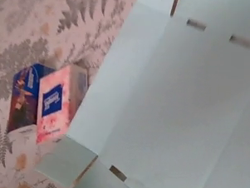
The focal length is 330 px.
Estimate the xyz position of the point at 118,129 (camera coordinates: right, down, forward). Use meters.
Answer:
(-0.006, 0.033, 0.308)

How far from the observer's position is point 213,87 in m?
0.252

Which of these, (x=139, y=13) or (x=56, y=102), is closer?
(x=139, y=13)

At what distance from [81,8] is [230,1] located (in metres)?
0.199

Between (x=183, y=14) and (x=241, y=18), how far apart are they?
0.189ft

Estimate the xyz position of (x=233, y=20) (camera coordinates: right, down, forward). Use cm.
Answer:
(8.9, -6.0, 25.6)

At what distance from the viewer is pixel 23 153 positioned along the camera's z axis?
1.299 feet

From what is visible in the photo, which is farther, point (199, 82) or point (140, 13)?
point (140, 13)

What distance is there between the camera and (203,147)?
24.5cm

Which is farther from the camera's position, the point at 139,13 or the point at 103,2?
the point at 103,2

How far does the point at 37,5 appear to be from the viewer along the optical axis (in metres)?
0.473

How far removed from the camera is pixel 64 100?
0.326 metres

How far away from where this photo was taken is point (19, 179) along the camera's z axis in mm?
388

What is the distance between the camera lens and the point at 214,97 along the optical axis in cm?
25.0

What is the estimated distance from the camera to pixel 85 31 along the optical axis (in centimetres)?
38.3

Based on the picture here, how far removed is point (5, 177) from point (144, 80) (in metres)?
0.223

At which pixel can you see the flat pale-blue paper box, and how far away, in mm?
(217, 104), 246 mm

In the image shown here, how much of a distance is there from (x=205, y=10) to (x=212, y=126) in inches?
4.05
